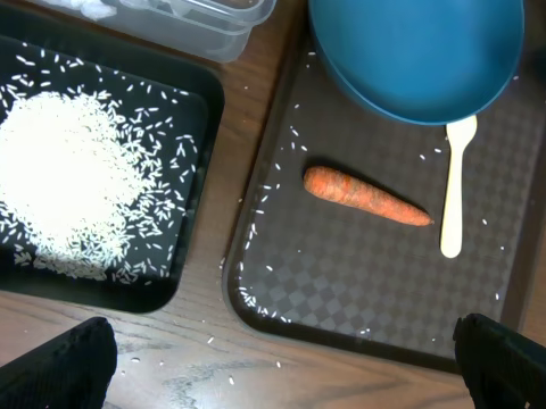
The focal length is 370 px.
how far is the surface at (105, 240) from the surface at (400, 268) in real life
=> 26.1 centimeters
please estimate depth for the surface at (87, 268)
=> 29.3 centimeters
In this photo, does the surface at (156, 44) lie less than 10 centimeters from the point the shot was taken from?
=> Nope
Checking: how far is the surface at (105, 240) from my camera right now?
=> 29.6 centimeters
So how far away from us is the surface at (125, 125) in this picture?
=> 30.1 centimeters
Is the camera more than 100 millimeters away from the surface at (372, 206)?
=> Yep
